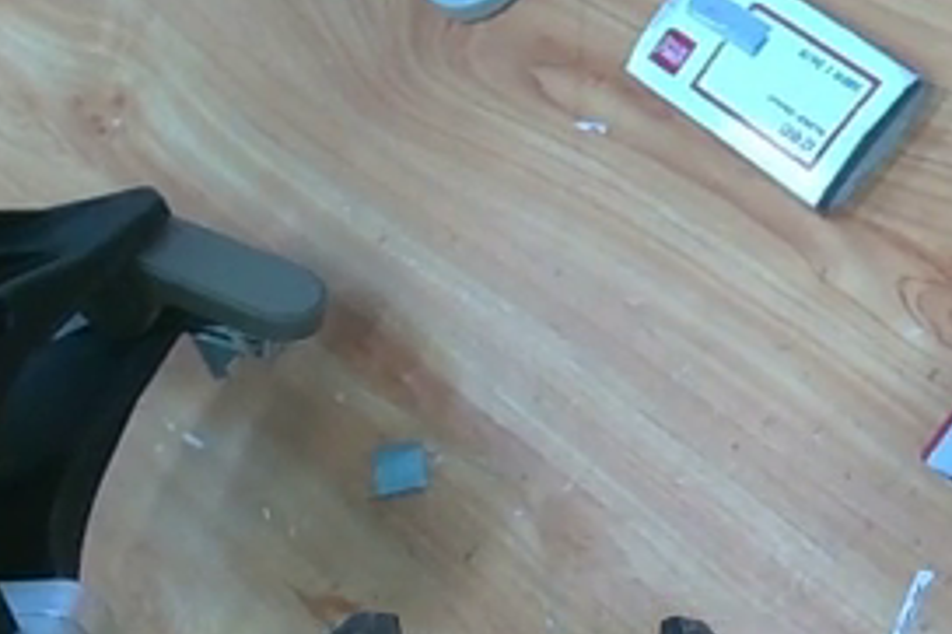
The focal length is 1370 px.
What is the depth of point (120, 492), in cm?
42.0
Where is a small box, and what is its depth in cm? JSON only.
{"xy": [747, 57], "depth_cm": 33.5}
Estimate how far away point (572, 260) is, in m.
0.363
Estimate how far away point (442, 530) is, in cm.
36.6
